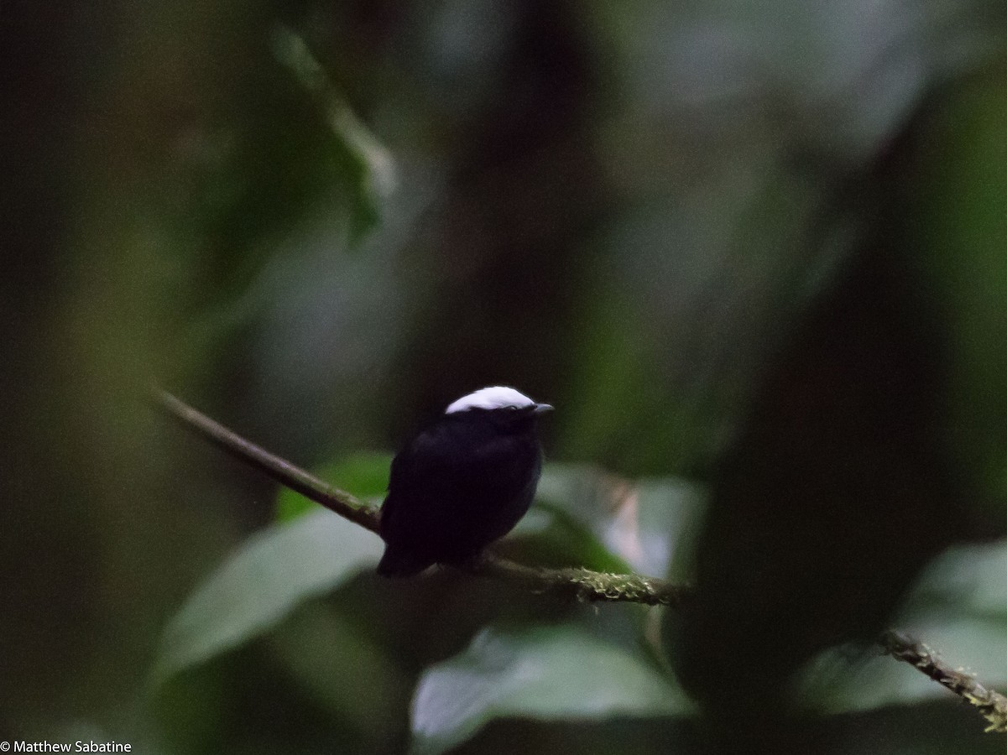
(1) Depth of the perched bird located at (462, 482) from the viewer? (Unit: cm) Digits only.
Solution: 47.4
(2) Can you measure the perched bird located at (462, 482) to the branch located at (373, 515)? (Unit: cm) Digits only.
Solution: 3.4
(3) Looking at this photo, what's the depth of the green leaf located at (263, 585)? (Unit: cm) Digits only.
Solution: 47.7
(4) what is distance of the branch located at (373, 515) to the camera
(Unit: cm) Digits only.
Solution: 47.5
